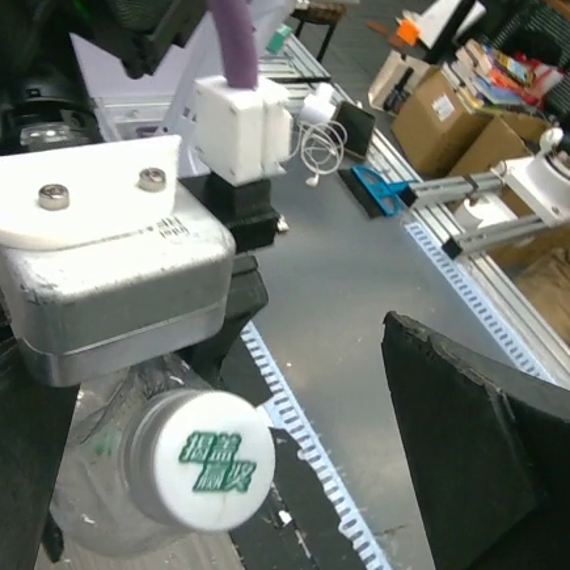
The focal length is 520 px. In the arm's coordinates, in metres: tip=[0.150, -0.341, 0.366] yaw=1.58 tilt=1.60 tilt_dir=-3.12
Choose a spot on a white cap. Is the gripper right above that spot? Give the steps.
White cap: pixel (210, 457)
Going straight down, the gripper lands at: (115, 564)
Error right in the picture ≈ -0.007 m (measured parallel to the ground, though from here the point appears right of the landing spot)
Error up in the picture ≈ -0.044 m (measured parallel to the ground, though from here the point appears above the landing spot)
Picture right, in the arm's axes = (cos(yaw), sin(yaw)) = (cos(1.58), sin(1.58)) = (-0.009, 1.000)
Picture up, in the arm's axes = (-sin(yaw), cos(yaw)) = (-1.000, -0.009)
Move = error right × picture right + error up × picture up = -0.007 × (-0.009, 1.000) + (-0.044) × (-1.000, -0.009) = (0.044, -0.007) m
Target = tip + move = (0.150, -0.341) + (0.044, -0.007) = (0.194, -0.348) m
Length of the move = √(0.044² + (-0.007)²) = 0.045 m
Lined up (within 0.02 m)? 0.045 ≥ 0.02, so no
